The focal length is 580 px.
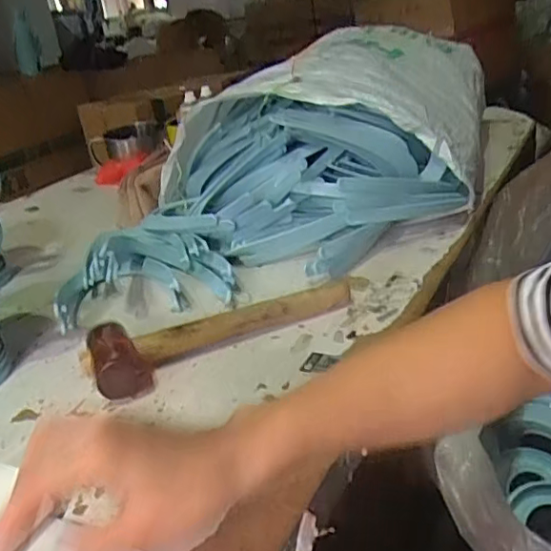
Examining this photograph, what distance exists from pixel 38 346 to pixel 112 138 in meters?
0.722

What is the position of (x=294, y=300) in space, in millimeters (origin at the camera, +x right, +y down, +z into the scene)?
(20, 27, 613)

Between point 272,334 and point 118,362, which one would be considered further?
point 272,334

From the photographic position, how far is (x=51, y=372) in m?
0.594

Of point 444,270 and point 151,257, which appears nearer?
point 444,270

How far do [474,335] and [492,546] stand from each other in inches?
12.75

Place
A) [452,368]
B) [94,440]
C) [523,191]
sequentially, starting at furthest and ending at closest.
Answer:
[523,191] → [452,368] → [94,440]

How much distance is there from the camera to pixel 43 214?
3.784 ft

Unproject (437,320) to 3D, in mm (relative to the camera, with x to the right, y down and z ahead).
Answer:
(110, 31, 394)

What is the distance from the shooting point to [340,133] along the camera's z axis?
31.69 inches

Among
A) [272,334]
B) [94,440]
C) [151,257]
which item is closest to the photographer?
[94,440]

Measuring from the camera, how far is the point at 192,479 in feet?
1.019

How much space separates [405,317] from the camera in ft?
2.012

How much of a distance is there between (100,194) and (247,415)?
987 mm

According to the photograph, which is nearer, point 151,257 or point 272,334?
point 272,334

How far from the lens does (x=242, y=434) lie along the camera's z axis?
13.06 inches

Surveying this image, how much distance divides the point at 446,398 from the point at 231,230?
0.476 metres

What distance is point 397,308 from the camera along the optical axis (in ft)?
2.036

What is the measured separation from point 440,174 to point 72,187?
826mm

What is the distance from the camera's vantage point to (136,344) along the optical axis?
0.559 meters

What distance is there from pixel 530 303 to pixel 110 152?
1107mm

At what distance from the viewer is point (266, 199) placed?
0.776 m

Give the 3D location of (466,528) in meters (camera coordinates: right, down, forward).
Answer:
(0.206, 0.273, 0.624)
